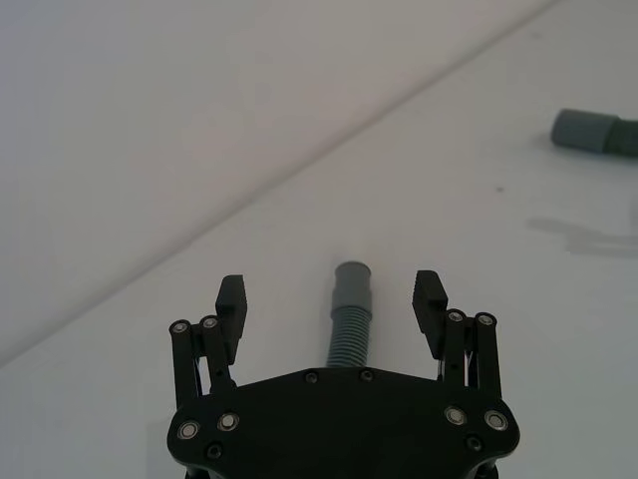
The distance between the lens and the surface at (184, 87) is 0.282 m.
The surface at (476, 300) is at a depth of 0.246 m.
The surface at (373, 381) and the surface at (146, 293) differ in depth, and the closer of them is the surface at (373, 381).
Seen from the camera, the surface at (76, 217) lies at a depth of 0.279 m.
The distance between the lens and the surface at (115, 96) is 0.257 m.
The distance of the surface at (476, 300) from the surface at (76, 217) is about 0.280 m.
